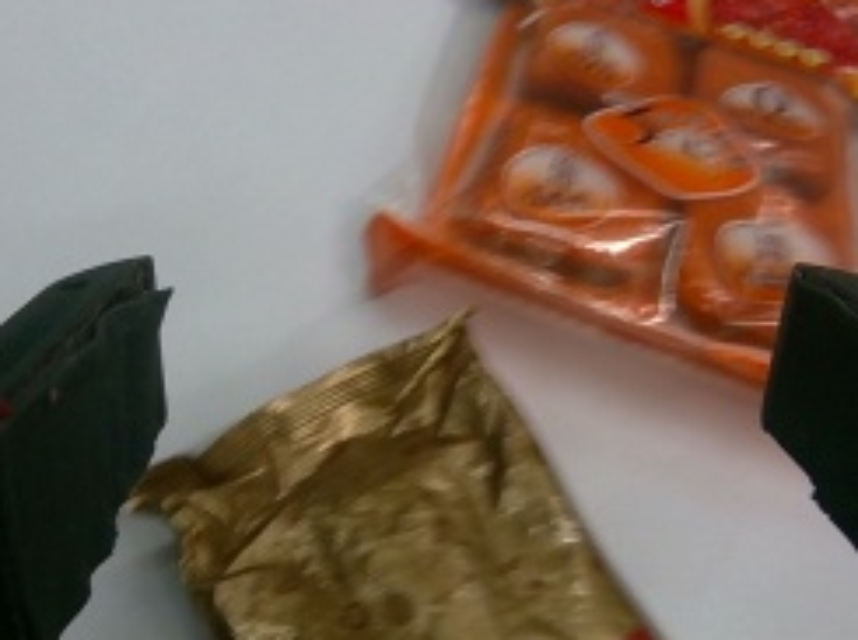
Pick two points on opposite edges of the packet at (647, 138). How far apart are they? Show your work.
Actual span ≈ 14.2 cm
Edge pixels: (475, 85), (853, 203)
Apparent span = √((853 − 475)² + (203 − 85)²) = 396 px
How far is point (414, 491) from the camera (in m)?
0.167
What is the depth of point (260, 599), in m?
0.148
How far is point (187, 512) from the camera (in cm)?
15.9
